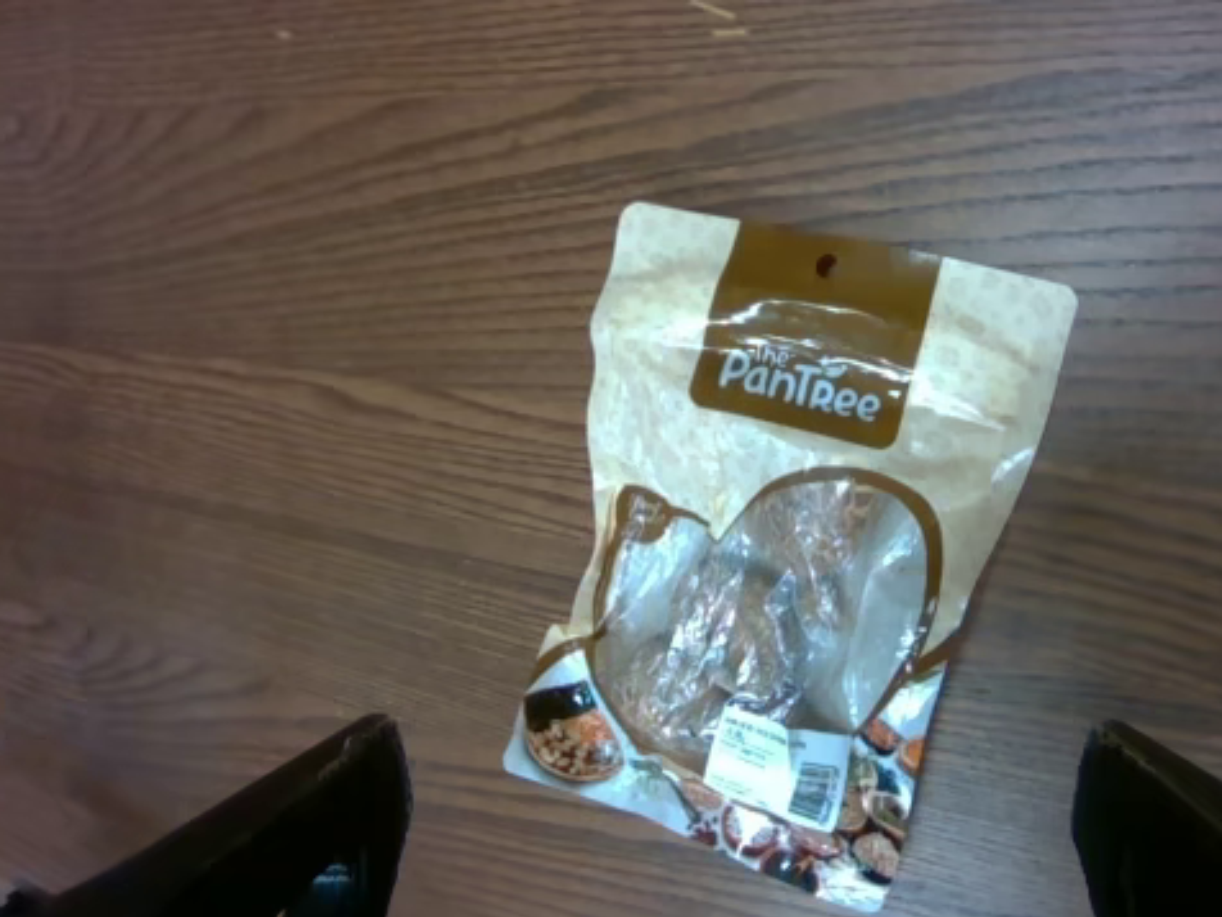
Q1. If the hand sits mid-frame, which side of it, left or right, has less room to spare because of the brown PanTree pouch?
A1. right

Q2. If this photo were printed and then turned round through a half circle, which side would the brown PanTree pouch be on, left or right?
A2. left

